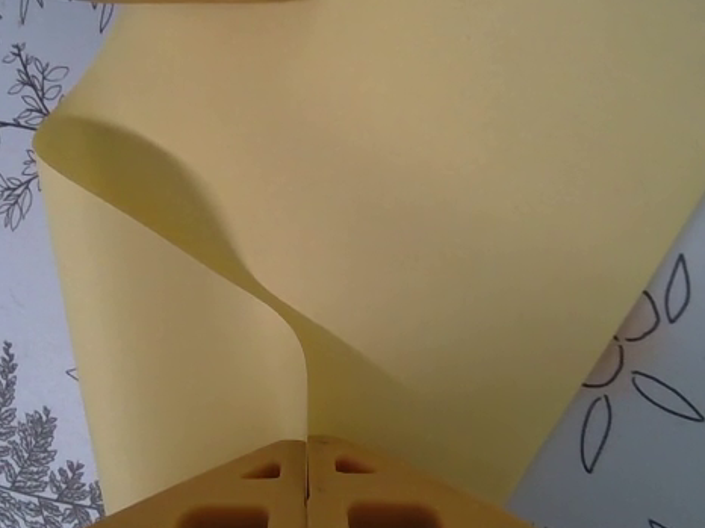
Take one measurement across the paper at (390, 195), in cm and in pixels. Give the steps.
Actual size ≈ 10.5 cm
Edges: (47, 197), (701, 194)
Apparent size = √((701 − 47)² + (197 − 194)²) = 654 px
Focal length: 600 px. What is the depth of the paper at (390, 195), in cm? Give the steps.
Distance = focal length × actual size / apparent size = 600 × 10.5 / 654 = 9.6 cm
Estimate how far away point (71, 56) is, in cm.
11.2
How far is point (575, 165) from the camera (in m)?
0.085
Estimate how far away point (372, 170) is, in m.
0.093
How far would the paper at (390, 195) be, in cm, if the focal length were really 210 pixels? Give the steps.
Distance = focal length × actual size / apparent size = 210 × 10.5 / 654 = 3.4 cm
